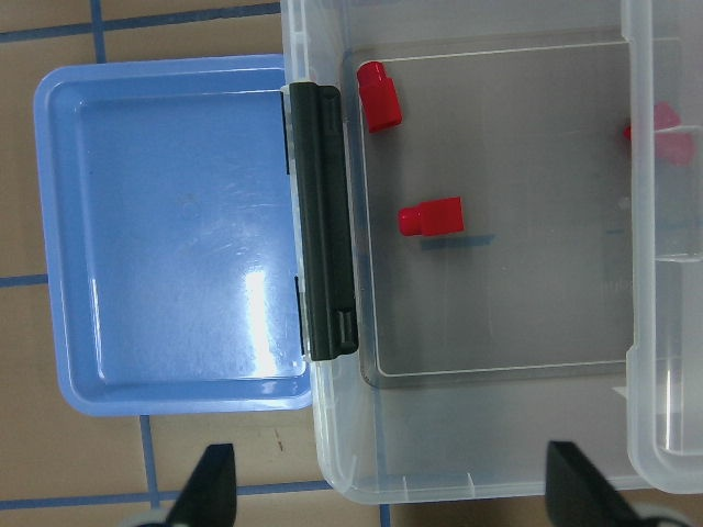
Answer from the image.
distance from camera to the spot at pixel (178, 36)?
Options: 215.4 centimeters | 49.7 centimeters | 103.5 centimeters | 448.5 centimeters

49.7 centimeters

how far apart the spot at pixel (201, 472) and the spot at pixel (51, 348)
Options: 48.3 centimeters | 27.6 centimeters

48.3 centimeters

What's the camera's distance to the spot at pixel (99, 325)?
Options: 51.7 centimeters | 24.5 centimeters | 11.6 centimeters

51.7 centimeters

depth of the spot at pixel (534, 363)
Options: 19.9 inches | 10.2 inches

19.9 inches

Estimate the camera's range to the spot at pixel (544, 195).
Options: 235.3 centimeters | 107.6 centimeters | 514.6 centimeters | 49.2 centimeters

49.2 centimeters

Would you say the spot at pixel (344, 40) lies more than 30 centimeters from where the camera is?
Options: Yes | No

Yes

